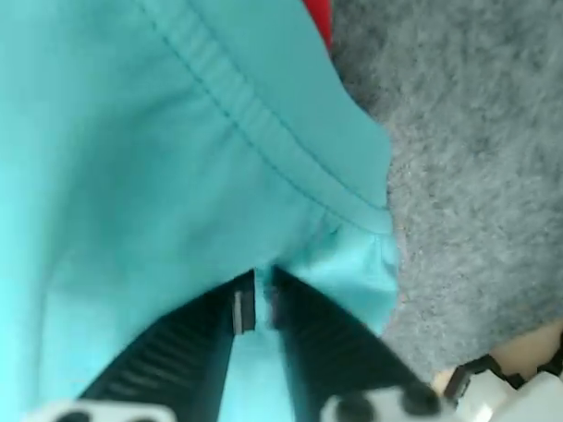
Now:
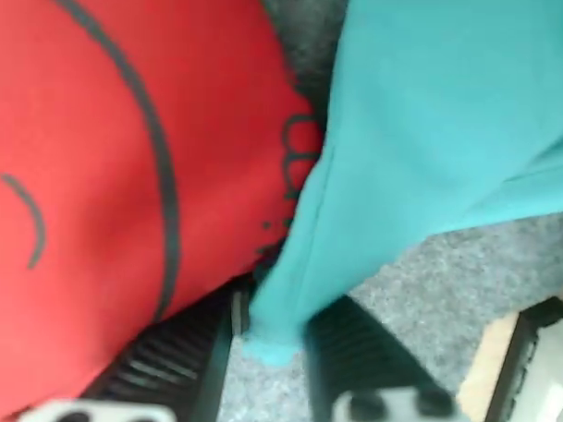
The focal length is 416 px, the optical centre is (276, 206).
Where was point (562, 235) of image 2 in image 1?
[498, 316]
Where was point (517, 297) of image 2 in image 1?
[460, 356]
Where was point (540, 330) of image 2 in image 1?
[472, 376]
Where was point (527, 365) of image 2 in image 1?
[459, 398]
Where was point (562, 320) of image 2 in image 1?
[488, 370]
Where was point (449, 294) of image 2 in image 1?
[415, 351]
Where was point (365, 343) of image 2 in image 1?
on the gripper
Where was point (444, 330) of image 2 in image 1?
hidden
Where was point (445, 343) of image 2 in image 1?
hidden
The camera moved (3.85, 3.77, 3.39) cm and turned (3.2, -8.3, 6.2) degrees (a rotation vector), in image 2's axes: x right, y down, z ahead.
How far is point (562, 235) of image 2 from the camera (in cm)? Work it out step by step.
Same point in image 1: (498, 316)
Lens distortion: small
Corrected for the turn = (498, 316) rotated by (-3.2, 8.3, -6.2) degrees = (601, 322)
Disparity in y = 322 - 235 = 87 px
Pixels from centre = 322 - 206 = 116 px
Depth = (focal length × move down - pixels from centre × move ahead) / disparity = (416 × 3.77 - 116 × 3.39) / 87 = (1568.32 - 393.24) / 87 = 1175.08 / 87 = 13.5 cm
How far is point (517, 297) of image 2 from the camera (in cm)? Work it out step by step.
Same point in image 1: (460, 356)
Lens distortion: small
Corrected for the turn = (460, 356) rotated by (-3.2, 8.3, -6.2) degrees = (561, 370)
Disparity in y = 370 - 297 = 73 px
Pixels from centre = 370 - 206 = 164 px
Depth = (focal length × move down - pixels from centre × move ahead) / disparity = (416 × 3.77 - 164 × 3.39) / 73 = (1568.32 - 555.96) / 73 = 1012.36 / 73 = 13.9 cm
